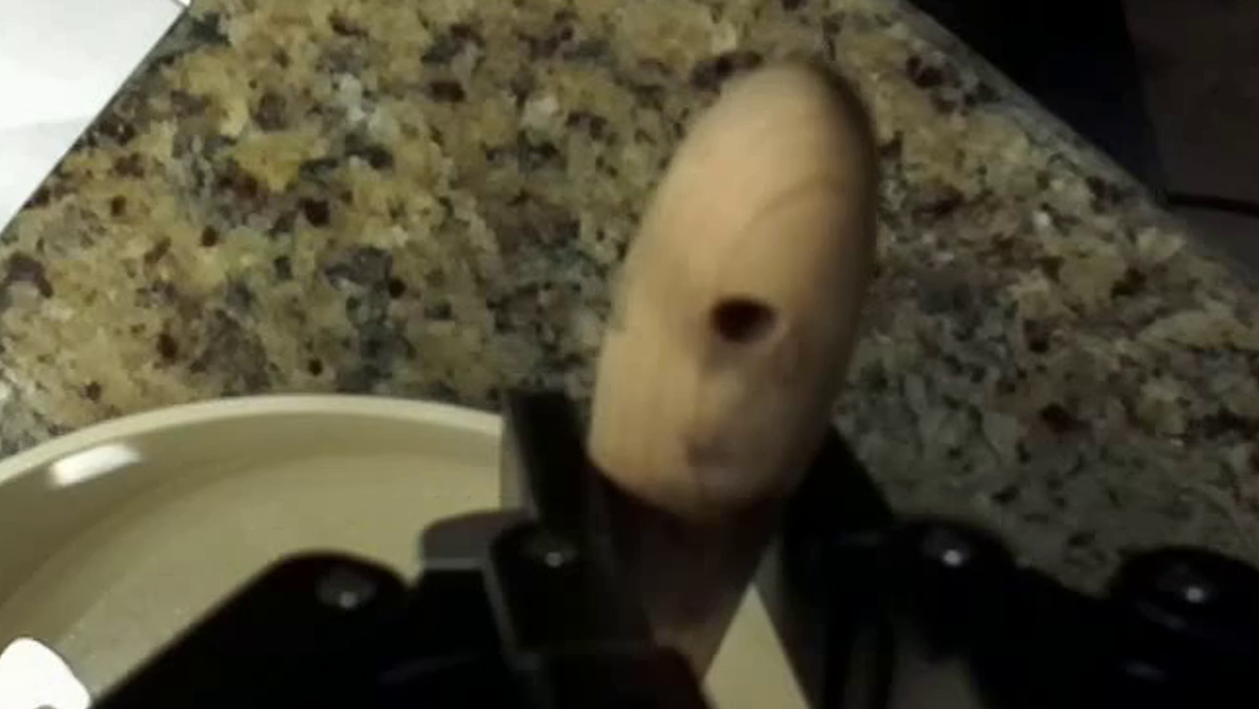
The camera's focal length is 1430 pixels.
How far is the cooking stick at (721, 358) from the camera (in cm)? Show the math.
True size ≈ 2.3 cm
Opposite edges: (608, 321), (836, 397)
Size in pixels = sqrt((836 - 608)^2 + (397 - 321)^2) = 240 px
Distance = focal length * true size / size in pixels = 1430 * 2.3 / 240 = 13.7 cm
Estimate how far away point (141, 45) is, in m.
0.503
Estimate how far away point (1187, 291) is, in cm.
32.2
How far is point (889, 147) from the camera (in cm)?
32.8
